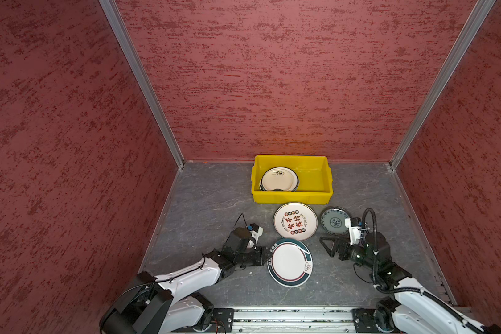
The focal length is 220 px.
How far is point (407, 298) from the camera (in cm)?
56.6
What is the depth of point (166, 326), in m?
0.52
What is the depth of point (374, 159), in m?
1.29
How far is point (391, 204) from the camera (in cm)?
107.7
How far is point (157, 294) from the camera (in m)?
0.43
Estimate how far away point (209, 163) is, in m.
1.25
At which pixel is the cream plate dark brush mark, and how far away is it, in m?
(274, 178), 1.112 m
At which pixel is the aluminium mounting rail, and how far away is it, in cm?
(237, 331), 73.4 cm
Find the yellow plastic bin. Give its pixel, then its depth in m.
(315, 178), 1.150 m
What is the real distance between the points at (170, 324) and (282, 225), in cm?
55.4
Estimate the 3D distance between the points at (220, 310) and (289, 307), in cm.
24.1
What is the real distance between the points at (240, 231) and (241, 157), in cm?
63.3
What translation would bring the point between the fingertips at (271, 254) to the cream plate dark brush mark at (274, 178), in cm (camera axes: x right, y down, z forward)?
0.9, -29.8, 25.5
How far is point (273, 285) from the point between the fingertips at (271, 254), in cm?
10.9
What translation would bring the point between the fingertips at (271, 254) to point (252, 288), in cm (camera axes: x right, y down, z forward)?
-6.9, 11.4, -3.1
